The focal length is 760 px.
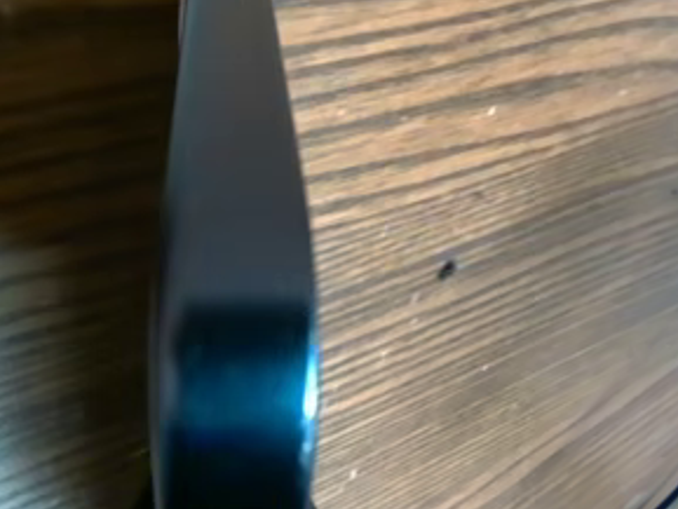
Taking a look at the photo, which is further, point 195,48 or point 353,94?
point 353,94

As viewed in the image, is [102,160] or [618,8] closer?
[102,160]

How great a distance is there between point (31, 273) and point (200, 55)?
0.04 metres

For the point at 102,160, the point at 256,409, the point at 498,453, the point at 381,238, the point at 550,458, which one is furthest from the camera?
the point at 550,458

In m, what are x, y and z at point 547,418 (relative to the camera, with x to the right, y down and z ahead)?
(0.061, 0.049, 0.239)

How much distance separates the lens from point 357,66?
4.67 inches

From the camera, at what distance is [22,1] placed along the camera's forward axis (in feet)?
0.27

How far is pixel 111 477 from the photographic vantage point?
0.433 feet

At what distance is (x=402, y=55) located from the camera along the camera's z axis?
0.403 feet

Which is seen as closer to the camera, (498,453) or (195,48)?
(195,48)

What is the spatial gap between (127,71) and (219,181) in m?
0.04

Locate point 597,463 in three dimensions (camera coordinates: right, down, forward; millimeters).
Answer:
(92, 75, 291)

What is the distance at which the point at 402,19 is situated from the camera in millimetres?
119

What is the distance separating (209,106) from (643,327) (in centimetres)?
21.1

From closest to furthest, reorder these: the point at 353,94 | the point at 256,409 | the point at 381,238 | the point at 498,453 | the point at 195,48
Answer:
the point at 256,409 < the point at 195,48 < the point at 353,94 < the point at 381,238 < the point at 498,453

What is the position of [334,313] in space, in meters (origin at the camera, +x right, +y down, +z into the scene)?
(-0.001, 0.011, 0.147)

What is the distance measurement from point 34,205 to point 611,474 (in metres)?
0.27

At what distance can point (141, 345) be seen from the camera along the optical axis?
0.12 metres

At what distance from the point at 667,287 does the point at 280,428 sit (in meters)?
0.21

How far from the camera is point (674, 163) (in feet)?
0.66

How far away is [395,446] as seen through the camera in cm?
19.1

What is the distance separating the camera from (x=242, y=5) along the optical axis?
0.266 feet

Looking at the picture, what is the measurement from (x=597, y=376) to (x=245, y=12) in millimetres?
197
